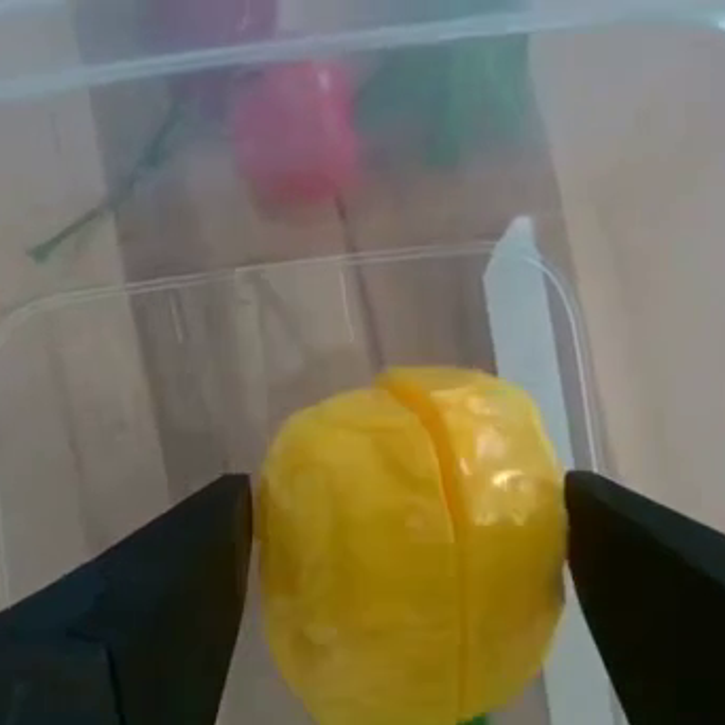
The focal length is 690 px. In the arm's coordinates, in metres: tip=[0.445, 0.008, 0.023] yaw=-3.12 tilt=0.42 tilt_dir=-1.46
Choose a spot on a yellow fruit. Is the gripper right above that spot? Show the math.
Yellow fruit: at (412, 556)
Where the gripper would land: (417, 500)
Gap right in the picture ≈ -0.001 m
Gap up in the picture ≈ -0.006 m
Picture right, in the arm's axes = (cos(yaw), sin(yaw)) = (cos(-3.12), sin(-3.12)) = (-1.000, -0.022)
Picture up, in the arm's axes = (-sin(yaw), cos(yaw)) = (0.022, -1.000)
Move = gap right · picture right + gap up · picture up = -0.001 · (-1.000, -0.022) + (-0.006) · (0.022, -1.000) = (0.001, 0.006) m
New position = tip + move = (0.445, 0.008) + (0.001, 0.006) = (0.446, 0.014) m
Length of the move = √(0.001² + 0.006²) = 0.006 m
Lined up (within 0.02 m)? 0.006 < 0.02, so yes
